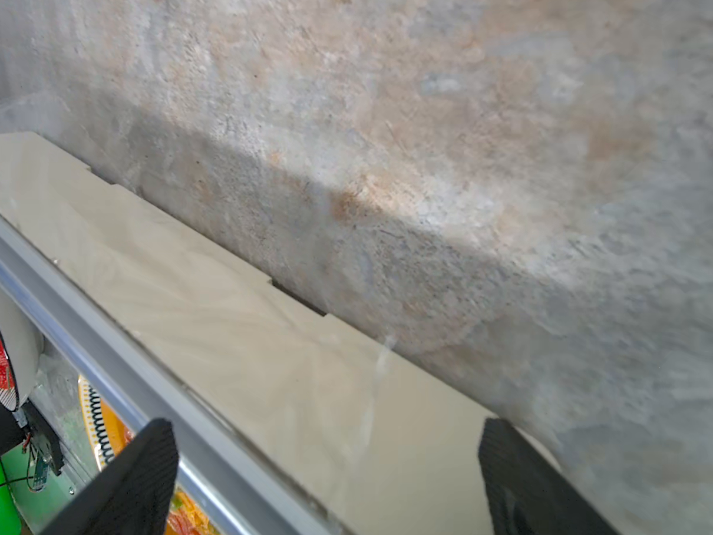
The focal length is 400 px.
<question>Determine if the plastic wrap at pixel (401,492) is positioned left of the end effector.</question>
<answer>no</answer>
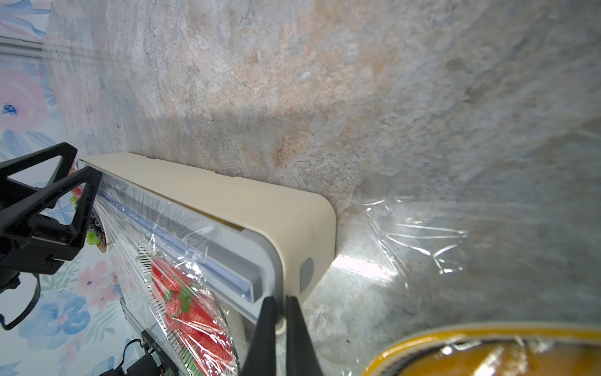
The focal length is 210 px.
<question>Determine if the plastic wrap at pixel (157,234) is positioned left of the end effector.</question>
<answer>yes</answer>
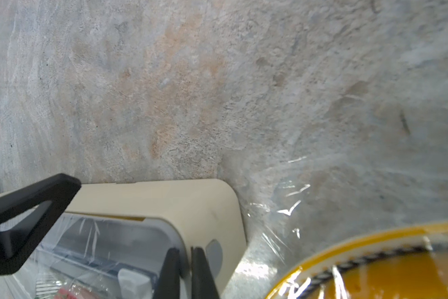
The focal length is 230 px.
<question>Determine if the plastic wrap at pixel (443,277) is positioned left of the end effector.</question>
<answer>no</answer>
